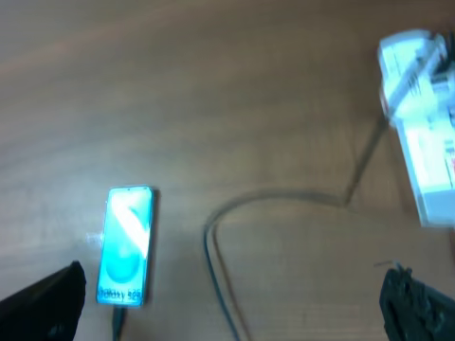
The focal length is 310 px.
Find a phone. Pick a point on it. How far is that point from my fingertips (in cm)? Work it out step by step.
Where the fingertips would meet: pixel (233, 282), depth ≈ 9.5 cm
Phone: pixel (130, 203), depth ≈ 41.1 cm
Ahead = object depth - fingertip depth = 41.1 - 9.5 = 31.6 cm
Right of the fingertips ≈ -13.8 cm
Down from the fingertips ≈ 1.0 cm
Distance = √(ahead² + right² + down²) = √(31.6² + (-13.8)² + 1.0²) = 34.5 cm
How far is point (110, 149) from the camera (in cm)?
45.8
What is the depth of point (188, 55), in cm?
46.9
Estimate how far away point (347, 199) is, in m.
0.338
